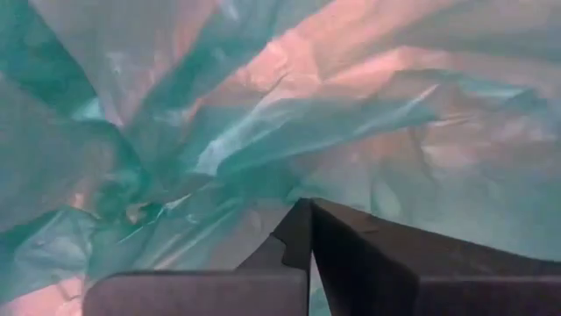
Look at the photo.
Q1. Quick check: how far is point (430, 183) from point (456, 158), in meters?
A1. 0.016 m.

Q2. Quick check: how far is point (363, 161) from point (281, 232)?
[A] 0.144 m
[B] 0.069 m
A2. B

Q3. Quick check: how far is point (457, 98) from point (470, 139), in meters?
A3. 0.019 m.

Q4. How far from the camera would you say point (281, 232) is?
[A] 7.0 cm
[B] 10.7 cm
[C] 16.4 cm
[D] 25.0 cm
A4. A

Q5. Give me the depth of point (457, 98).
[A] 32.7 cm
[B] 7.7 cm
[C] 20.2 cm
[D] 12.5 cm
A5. D

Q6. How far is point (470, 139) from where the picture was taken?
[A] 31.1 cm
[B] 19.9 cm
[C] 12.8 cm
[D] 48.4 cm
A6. C

